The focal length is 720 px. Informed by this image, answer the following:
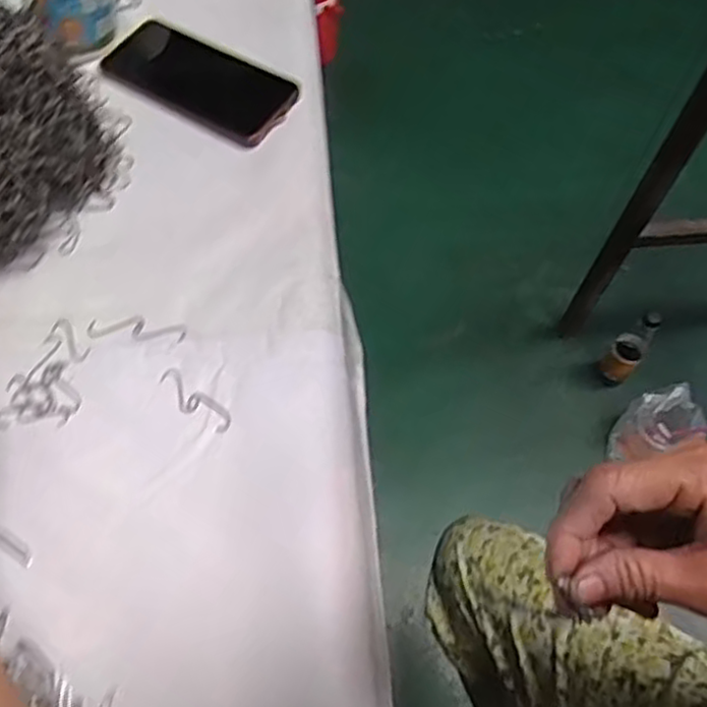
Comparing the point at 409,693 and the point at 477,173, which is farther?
the point at 477,173

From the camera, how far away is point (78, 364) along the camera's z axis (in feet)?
1.607

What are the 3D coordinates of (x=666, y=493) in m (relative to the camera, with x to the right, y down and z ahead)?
(0.115, 0.051, 0.267)

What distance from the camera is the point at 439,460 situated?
4.392ft

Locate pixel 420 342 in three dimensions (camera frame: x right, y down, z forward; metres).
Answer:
(0.129, -0.023, 1.380)

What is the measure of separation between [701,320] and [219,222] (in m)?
1.249

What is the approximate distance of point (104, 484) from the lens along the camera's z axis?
45.0 cm

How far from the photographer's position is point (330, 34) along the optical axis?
1.622 m

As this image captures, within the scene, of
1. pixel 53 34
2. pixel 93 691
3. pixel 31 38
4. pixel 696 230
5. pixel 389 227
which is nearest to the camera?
pixel 93 691

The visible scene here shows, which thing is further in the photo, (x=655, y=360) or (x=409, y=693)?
(x=655, y=360)

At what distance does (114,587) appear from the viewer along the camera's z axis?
0.425 m

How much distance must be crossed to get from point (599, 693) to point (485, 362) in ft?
2.846

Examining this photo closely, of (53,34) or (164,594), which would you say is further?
(53,34)

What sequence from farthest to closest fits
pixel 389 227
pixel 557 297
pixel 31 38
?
pixel 389 227, pixel 557 297, pixel 31 38

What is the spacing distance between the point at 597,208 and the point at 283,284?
4.227 feet

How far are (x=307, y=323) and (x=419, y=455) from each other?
2.825ft

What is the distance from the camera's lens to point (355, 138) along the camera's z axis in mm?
1520

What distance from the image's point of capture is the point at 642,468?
0.269 meters

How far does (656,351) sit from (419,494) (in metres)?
0.621

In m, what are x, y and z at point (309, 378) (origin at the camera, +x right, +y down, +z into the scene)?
(-0.030, 0.017, 0.496)

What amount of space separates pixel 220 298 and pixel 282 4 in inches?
11.98

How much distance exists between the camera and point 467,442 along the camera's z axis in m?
1.357

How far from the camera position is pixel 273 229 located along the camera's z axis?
21.39 inches
